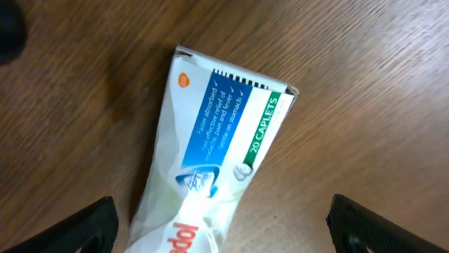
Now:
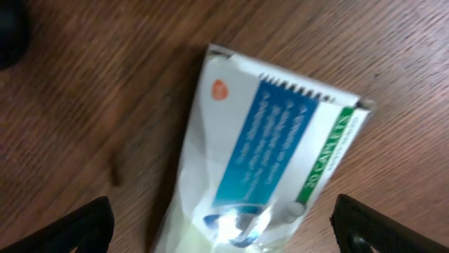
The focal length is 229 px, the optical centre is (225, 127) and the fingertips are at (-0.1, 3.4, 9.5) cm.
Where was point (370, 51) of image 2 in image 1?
[304, 51]
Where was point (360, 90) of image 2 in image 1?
[299, 81]
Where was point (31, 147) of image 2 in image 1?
[26, 132]
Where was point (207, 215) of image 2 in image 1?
[178, 175]
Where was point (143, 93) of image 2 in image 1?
[125, 84]
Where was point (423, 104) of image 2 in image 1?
[346, 92]
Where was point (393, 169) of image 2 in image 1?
[329, 144]
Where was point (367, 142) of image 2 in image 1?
[306, 122]
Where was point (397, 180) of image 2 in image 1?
[332, 153]
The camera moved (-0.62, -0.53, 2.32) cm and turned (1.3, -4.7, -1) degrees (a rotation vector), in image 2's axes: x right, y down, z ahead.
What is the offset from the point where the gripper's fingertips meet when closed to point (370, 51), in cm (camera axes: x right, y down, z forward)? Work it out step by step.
In image 1: (304, 51)
Lens distortion: small
Without the rotation = (304, 51) rotated by (-1.3, 4.7, 1) degrees = (326, 56)
Shift in x = 326 - 370 = -44 px
Pixels from centre = 326 - 225 = 101 px
Depth = (focal length × move right - pixels from centre × move ahead) / shift = (229 × (-0.62) - 101 × 2.32) / (-44) = (-141.98 - 234.32) / (-44) = -376.3 / (-44) = 8.6 cm
Right of the camera = (x - centre x) × depth / focal length = (370 - 225) × 8.6 / 229 = 5.4 cm
Down from the camera = (y - centre y) × depth / focal length = (51 - 127) × 8.6 / 229 = -2.9 cm
From the fingertips = (right, down, depth) - fingertips = (5.4, -2.9, 8.6) - (-0.1, 3.4, 9.5) = (5.5, -6.3, -0.9) cm
Between the fingers? no
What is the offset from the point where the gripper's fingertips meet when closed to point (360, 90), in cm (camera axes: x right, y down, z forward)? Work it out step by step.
In image 1: (299, 81)
Lens distortion: small
Without the rotation = (299, 81) rotated by (-1.3, 4.7, 1) degrees = (321, 87)
Shift in x = 321 - 360 = -39 px
Pixels from centre = 321 - 225 = 96 px
Depth = (focal length × move right - pixels from centre × move ahead) / shift = (229 × (-0.62) - 96 × 2.32) / (-39) = (-141.98 - 222.72) / (-39) = -364.7 / (-39) = 9.4 cm
Right of the camera = (x - centre x) × depth / focal length = (360 - 225) × 9.4 / 229 = 5.5 cm
Down from the camera = (y - centre y) × depth / focal length = (90 - 127) × 9.4 / 229 = -1.5 cm
From the fingertips = (right, down, depth) - fingertips = (5.5, -1.5, 9.4) - (-0.1, 3.4, 9.5) = (5.6, -4.9, -0.1) cm
Between the fingers? no
